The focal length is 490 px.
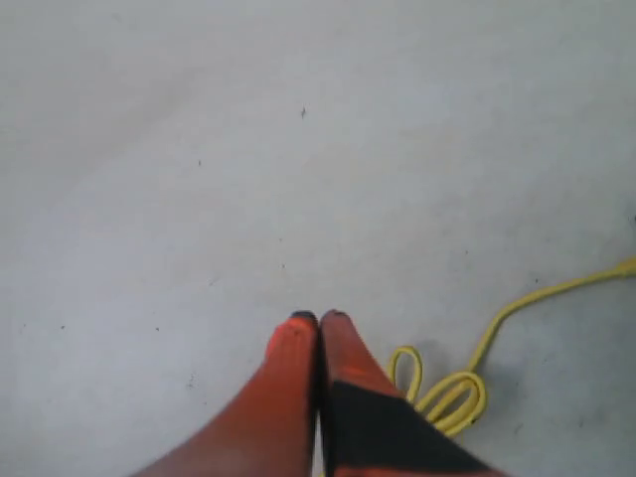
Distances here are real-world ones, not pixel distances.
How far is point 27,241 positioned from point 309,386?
1.136 feet

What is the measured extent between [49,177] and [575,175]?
0.388 metres

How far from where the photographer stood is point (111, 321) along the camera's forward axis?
0.343 metres

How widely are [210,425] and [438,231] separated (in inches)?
11.75

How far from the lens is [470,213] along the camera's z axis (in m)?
0.351

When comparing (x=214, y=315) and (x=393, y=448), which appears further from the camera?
(x=214, y=315)

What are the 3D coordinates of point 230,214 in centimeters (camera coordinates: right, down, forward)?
(-6.3, -0.2, 35.9)

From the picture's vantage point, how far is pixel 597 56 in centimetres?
37.6

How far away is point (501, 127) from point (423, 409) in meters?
0.208

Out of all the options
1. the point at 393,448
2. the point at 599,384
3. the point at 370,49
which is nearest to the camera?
the point at 393,448

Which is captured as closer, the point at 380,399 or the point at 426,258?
the point at 380,399

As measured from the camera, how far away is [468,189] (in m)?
0.356

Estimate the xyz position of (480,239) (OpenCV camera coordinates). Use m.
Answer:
(0.116, 0.017, 0.346)

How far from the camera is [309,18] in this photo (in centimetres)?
39.5

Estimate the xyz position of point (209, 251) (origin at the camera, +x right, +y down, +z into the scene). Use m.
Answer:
(-0.077, 0.026, 0.353)

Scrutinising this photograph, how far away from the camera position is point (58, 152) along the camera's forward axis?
377 mm

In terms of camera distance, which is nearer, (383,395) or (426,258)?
(383,395)

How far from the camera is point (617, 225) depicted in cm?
34.4

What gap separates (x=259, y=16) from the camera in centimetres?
39.8

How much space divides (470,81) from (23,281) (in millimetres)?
360

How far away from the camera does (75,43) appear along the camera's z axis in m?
0.399

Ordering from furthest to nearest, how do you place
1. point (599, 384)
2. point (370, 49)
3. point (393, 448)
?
point (370, 49) > point (599, 384) > point (393, 448)

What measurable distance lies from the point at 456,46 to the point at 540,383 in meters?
0.251
